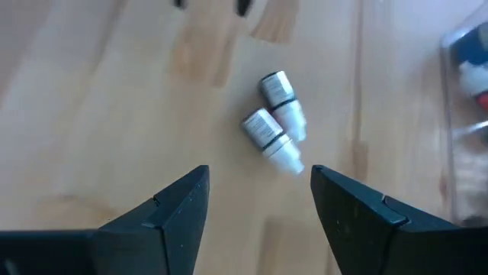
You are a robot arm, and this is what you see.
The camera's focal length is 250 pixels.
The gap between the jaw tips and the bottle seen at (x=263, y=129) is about 52 millimetres.
